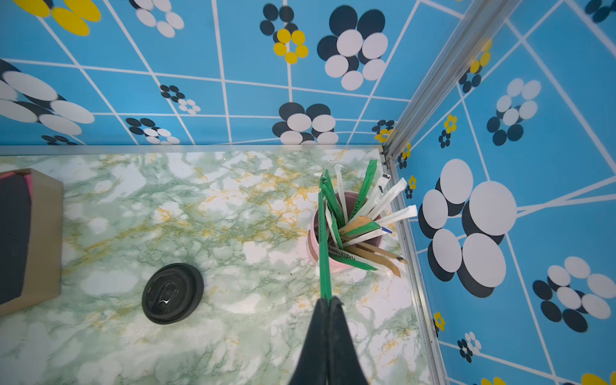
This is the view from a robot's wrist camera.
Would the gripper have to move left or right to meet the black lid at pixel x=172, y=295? Left.
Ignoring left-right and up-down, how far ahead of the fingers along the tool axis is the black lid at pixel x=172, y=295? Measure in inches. About 7.3 inches.
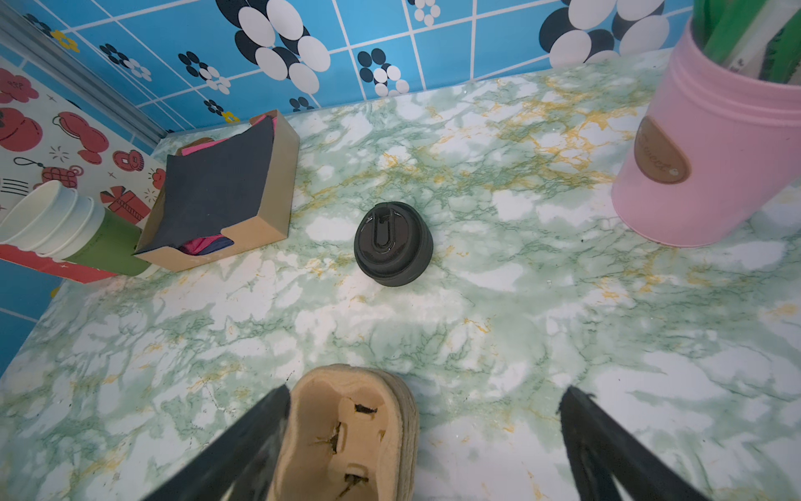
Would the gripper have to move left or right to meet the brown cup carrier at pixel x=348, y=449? Left.
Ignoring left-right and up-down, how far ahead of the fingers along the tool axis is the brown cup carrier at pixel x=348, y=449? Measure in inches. About 2.9 inches.
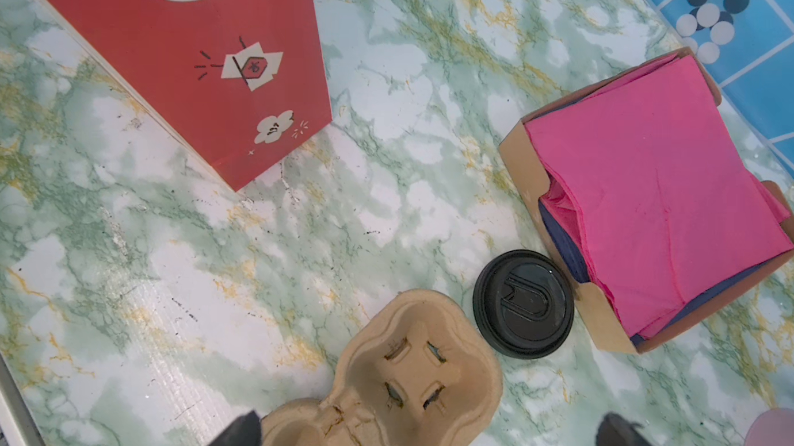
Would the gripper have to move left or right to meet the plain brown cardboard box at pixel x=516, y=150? Right.
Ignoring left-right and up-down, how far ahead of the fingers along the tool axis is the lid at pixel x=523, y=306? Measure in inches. About 8.2 inches.
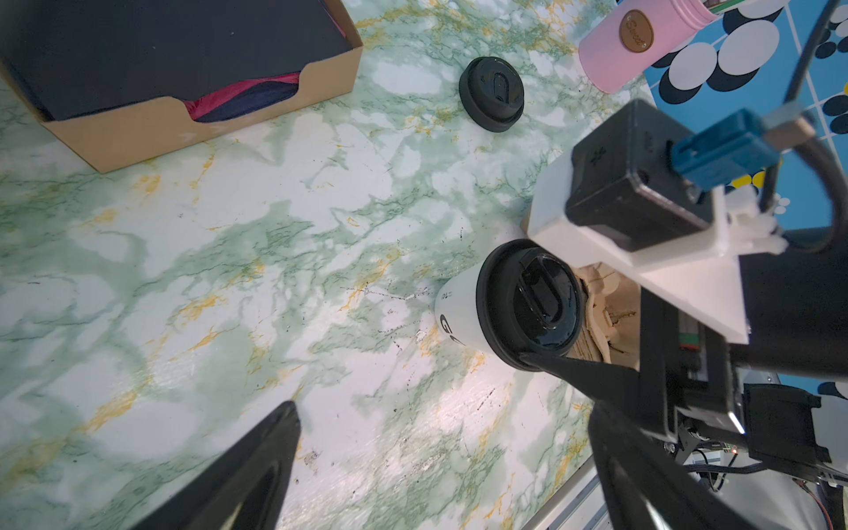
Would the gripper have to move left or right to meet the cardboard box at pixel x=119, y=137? Left.
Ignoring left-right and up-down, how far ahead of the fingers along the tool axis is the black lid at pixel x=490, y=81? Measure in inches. About 13.7 inches.
